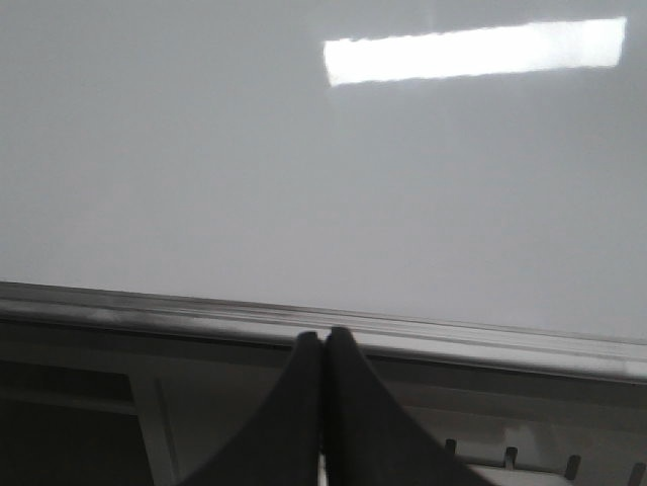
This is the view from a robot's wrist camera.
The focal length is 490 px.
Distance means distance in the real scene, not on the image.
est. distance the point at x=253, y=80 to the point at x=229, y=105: 21 mm.
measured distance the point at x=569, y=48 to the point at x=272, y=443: 268 mm.
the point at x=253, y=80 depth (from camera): 302 mm.
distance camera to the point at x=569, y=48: 263 mm.
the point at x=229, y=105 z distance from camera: 302 mm.
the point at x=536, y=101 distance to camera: 268 mm.
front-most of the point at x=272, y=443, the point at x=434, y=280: The point at x=272, y=443.
